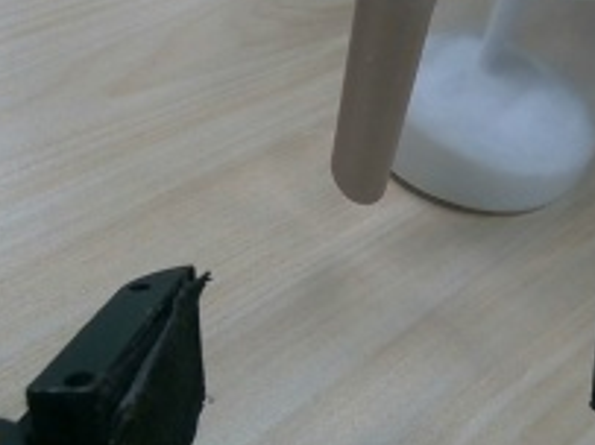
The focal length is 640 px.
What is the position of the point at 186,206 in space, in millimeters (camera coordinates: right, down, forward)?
(-33, -5, 195)

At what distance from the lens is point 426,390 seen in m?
0.155

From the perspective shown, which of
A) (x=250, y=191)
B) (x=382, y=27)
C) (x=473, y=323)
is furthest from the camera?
(x=250, y=191)

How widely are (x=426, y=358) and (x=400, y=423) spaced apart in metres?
0.020

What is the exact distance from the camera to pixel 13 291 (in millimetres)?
172

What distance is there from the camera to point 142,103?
0.746ft

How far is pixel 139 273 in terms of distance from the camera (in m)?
0.178

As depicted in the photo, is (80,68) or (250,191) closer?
(250,191)

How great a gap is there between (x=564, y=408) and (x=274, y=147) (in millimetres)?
121

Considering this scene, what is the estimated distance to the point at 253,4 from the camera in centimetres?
27.7

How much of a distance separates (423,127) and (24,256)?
11.7 centimetres

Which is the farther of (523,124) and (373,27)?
(523,124)

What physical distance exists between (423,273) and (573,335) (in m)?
0.045

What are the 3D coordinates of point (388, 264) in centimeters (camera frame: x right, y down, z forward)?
(2.7, 1.2, 18.3)

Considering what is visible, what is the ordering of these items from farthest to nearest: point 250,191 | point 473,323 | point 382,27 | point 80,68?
point 80,68
point 250,191
point 473,323
point 382,27

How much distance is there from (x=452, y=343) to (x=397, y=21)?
83 mm

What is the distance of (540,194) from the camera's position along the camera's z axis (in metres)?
0.194

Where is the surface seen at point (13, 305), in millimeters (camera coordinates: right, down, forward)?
(-72, 22, 168)

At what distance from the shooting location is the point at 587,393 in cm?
15.5

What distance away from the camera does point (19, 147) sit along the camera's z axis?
209mm

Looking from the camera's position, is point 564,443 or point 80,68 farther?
point 80,68

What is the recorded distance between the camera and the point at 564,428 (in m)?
0.149

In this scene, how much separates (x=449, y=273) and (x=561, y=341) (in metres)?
0.036
